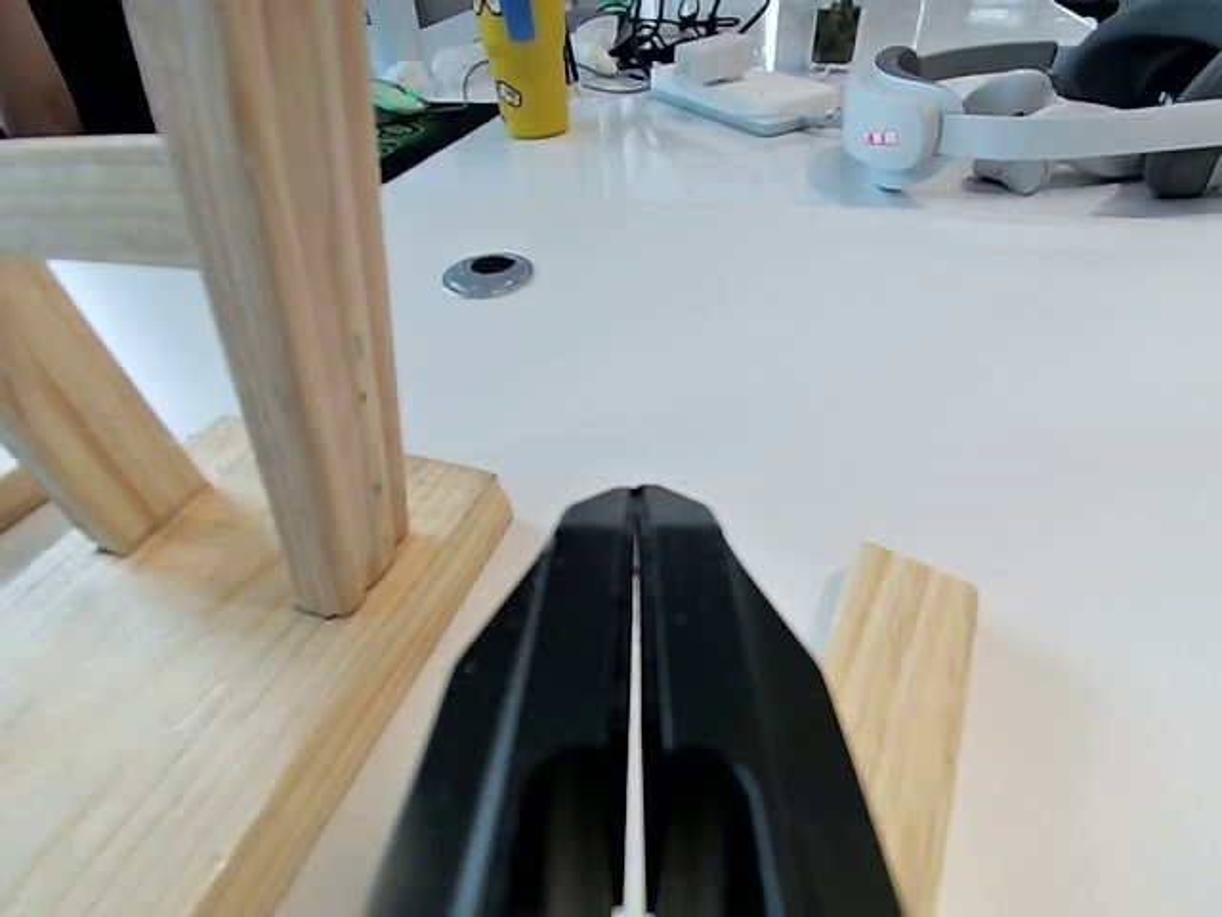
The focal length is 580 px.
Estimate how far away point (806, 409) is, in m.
0.262
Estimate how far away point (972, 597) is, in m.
0.171
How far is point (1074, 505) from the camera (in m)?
0.212
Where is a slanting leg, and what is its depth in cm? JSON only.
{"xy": [264, 115], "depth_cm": 9.2}
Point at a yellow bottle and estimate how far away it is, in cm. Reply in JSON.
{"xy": [520, 29], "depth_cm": 52.3}
